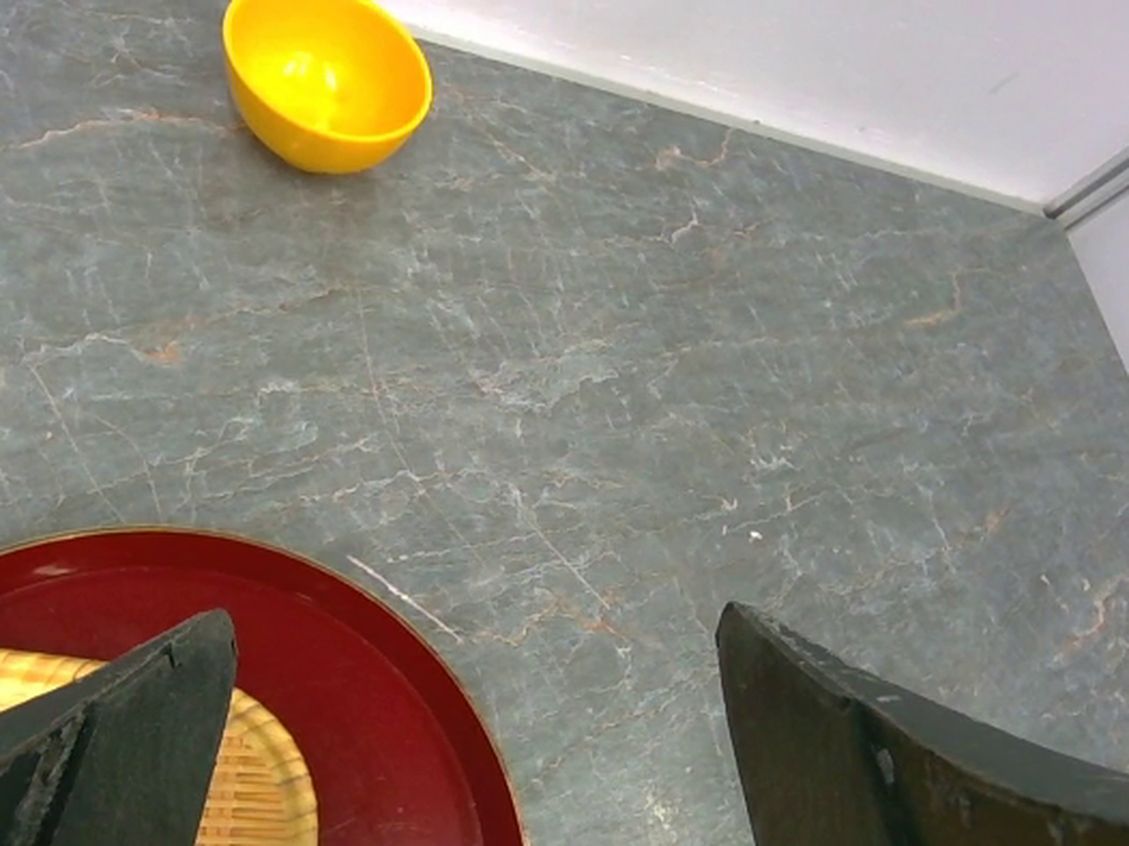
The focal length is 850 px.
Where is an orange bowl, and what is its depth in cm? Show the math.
Location: (331, 84)
Endpoints: (230, 86), (430, 86)
Apparent size = 430 - 230 = 200 px
Physical size ≈ 10.9 cm
Depth = focal length * physical size / apparent size = 850 * 10.9 / 200 = 46.3 cm
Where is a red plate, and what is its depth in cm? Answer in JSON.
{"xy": [383, 724], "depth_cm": 37.9}
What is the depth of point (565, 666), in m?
0.43
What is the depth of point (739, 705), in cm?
13.7
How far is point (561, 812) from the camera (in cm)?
40.1
